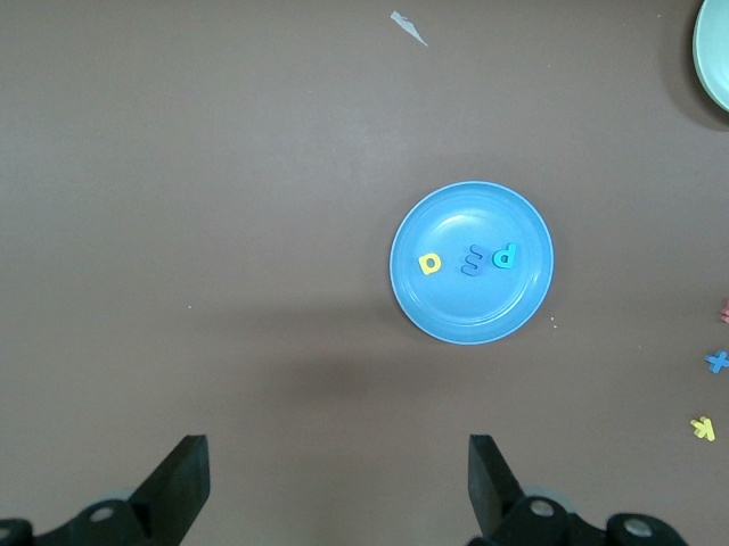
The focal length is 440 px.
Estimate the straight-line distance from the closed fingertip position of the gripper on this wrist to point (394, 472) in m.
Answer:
0.477

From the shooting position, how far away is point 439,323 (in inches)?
21.62

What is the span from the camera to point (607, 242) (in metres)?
0.552

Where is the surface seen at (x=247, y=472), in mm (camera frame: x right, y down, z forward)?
(-162, 262, 591)

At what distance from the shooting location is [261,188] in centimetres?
53.4

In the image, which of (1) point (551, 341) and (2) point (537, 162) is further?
(1) point (551, 341)

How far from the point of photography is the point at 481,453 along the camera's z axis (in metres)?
0.135

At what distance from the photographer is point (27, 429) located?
57.6 centimetres

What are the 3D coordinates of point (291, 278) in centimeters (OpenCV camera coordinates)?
(-9.6, 0.0, 55.2)

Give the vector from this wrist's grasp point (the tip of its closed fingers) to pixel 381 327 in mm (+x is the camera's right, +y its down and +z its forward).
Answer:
(27, 0, 399)

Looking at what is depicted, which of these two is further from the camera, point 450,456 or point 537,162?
point 450,456

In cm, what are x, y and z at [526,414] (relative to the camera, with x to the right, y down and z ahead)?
(21.1, 18.2, 58.5)

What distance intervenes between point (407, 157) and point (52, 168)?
0.427m

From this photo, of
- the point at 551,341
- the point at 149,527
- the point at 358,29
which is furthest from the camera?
the point at 551,341

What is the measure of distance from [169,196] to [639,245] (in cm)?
58.8

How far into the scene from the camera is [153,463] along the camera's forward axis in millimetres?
586

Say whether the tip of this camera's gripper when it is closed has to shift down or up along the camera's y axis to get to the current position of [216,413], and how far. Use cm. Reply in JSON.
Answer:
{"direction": "down", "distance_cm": 11.6}

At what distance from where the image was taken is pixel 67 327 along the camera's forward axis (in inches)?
21.88

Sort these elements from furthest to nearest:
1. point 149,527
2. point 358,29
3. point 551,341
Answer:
1. point 551,341
2. point 358,29
3. point 149,527

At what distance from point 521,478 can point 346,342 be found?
1.002 feet

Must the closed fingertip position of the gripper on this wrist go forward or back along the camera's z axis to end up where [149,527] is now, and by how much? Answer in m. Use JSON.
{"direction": "back", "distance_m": 0.053}

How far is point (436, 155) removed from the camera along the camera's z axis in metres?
0.533

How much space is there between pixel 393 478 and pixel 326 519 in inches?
4.34

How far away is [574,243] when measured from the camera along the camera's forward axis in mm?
552

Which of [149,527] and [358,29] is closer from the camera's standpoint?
[149,527]

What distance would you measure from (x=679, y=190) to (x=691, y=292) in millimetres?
133
